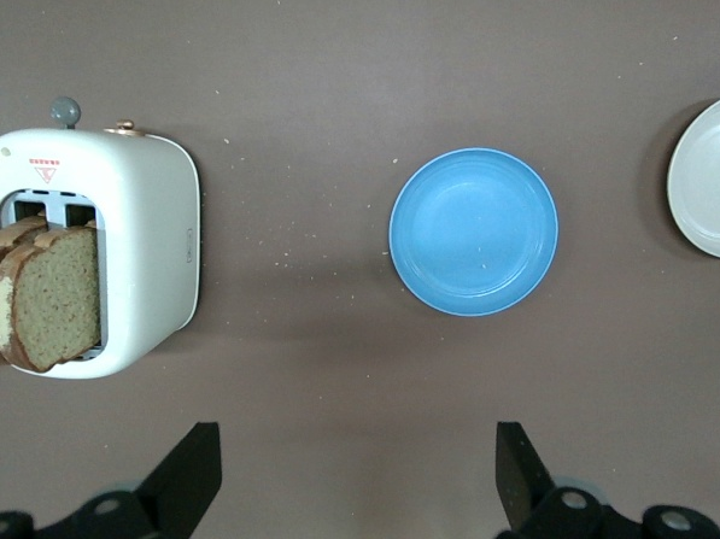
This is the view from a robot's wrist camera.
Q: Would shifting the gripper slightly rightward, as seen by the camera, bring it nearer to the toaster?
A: no
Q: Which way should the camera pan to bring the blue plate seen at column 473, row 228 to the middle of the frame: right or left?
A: right
